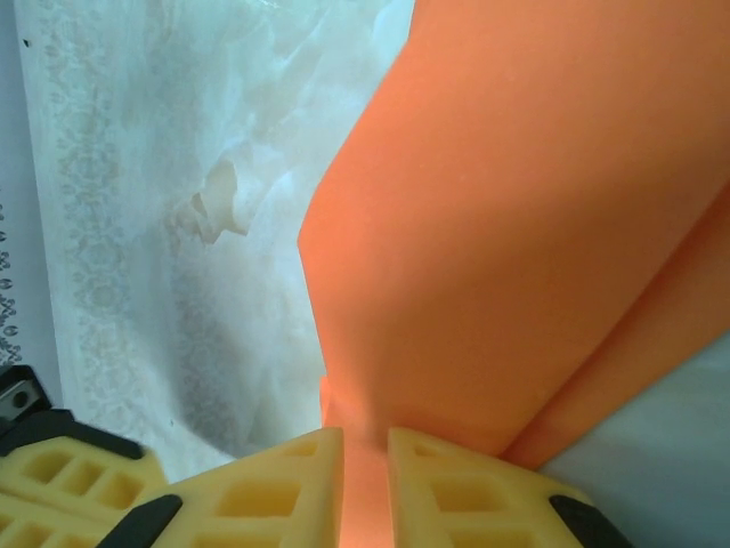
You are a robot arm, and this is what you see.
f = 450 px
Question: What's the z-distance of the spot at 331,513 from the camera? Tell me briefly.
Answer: The range from the camera to the spot at 331,513 is 0.067 meters.

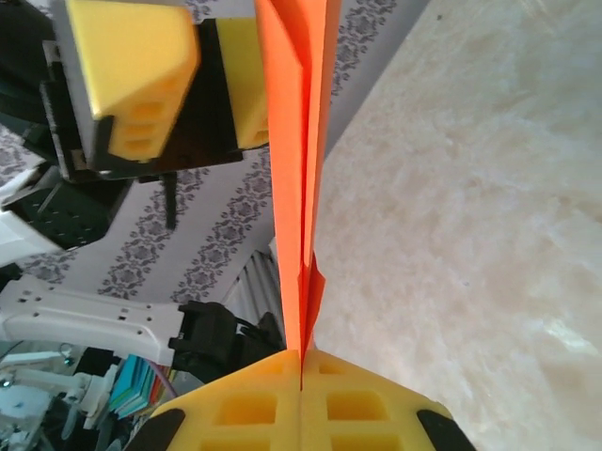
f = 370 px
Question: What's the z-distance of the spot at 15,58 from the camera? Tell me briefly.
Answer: The range from the camera to the spot at 15,58 is 0.187 meters.

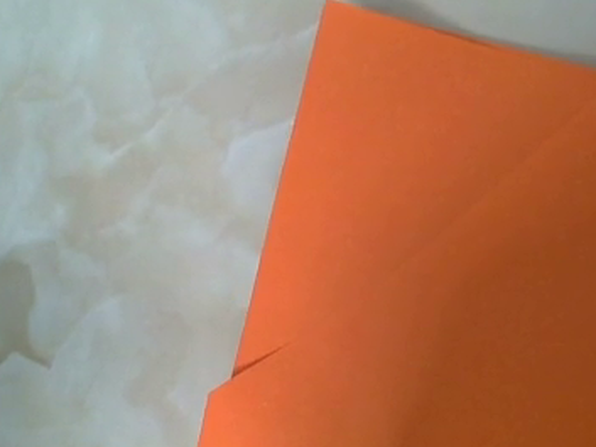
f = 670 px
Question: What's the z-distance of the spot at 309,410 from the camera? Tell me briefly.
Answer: The range from the camera to the spot at 309,410 is 0.099 meters.

